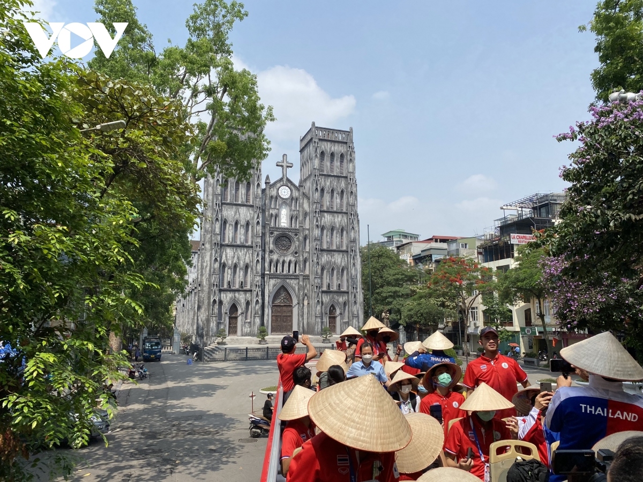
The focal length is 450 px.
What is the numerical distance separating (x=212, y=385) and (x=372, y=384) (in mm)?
17160

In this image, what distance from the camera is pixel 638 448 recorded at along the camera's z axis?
1.65 meters

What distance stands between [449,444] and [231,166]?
1602cm

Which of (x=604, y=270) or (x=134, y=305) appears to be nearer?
(x=134, y=305)

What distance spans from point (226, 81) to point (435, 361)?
46.0 feet

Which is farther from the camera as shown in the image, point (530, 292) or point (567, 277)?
point (530, 292)

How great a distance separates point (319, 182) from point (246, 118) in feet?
90.8

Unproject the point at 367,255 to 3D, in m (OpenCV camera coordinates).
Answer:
(5.37, 1.73, 53.00)

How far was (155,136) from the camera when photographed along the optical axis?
8773 millimetres

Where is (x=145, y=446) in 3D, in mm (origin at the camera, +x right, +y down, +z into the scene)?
(-3688, 4317, 9477)

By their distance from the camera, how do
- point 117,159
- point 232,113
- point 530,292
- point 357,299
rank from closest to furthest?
point 117,159
point 232,113
point 530,292
point 357,299

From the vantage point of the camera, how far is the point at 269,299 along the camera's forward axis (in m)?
42.4

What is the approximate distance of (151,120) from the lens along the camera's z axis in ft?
30.1

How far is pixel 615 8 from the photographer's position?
12.5 meters

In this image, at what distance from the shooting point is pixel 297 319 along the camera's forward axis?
42938 mm

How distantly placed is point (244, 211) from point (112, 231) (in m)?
37.3

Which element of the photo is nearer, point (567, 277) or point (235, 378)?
point (567, 277)

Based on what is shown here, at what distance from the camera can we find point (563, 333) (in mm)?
30156

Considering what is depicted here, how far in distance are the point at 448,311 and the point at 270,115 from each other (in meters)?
24.6

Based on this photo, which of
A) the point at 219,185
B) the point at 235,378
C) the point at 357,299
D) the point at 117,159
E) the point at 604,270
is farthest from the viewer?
the point at 357,299

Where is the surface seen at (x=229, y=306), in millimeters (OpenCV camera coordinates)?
(-8340, 5923, 40812)

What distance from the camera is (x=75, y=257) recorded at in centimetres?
528

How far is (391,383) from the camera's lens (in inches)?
221
